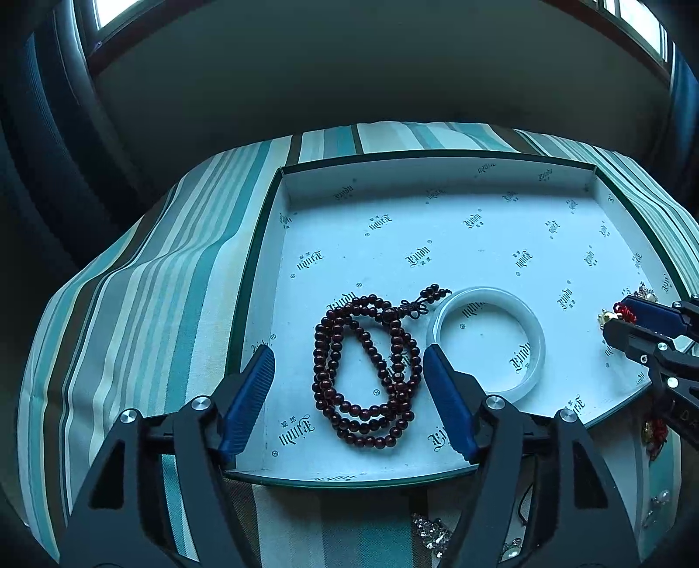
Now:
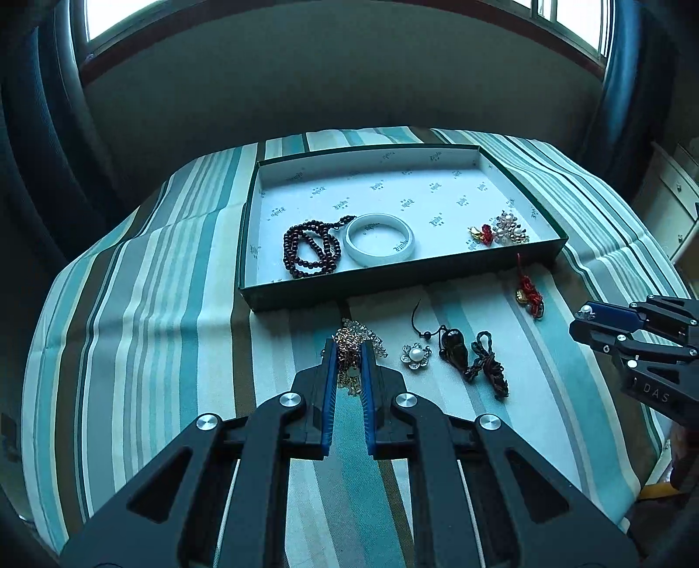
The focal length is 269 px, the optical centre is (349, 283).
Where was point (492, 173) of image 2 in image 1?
[612, 208]
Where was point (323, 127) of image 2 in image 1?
[378, 118]
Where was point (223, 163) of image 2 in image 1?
[244, 162]
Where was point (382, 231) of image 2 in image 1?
[491, 322]
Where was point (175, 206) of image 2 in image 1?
[175, 223]
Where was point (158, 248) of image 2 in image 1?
[137, 300]
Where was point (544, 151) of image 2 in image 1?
[633, 170]
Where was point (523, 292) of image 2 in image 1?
[651, 425]
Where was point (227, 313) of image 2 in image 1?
hidden
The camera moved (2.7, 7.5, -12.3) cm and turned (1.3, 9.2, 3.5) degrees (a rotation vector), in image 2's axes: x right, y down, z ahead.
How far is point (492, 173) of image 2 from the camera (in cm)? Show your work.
In image 1: (612, 208)
Lens distortion: too large to triangulate
Depth by eye: about 33.3 cm
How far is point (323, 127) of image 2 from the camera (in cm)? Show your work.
In image 1: (378, 118)
Lens distortion: too large to triangulate
Depth by eye: about 68.1 cm
